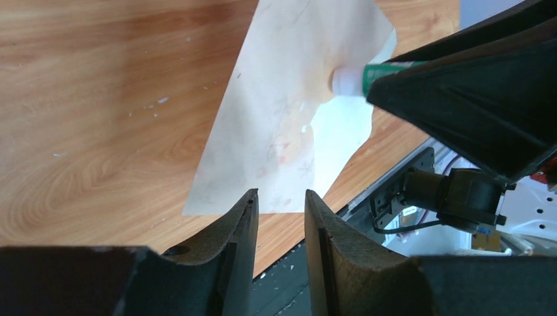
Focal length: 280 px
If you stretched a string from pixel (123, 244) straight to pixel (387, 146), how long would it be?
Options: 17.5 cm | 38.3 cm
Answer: 38.3 cm
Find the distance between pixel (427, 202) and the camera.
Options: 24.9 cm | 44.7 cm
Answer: 44.7 cm
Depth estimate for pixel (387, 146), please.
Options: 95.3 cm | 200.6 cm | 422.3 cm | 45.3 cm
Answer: 45.3 cm
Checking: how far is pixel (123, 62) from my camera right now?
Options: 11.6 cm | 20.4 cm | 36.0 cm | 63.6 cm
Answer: 20.4 cm
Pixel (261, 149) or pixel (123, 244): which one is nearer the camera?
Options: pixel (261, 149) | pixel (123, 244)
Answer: pixel (261, 149)
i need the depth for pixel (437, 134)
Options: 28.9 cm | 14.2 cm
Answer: 14.2 cm
